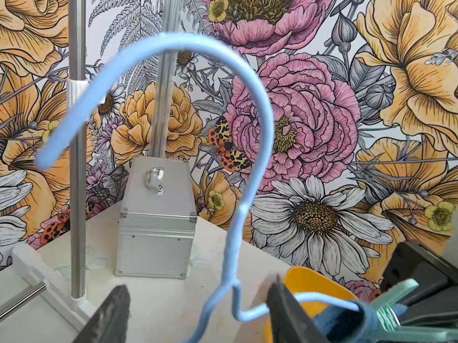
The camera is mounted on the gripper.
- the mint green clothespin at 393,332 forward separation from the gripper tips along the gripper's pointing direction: 4.5 centimetres
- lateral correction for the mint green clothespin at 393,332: Right
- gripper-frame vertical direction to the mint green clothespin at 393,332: Down
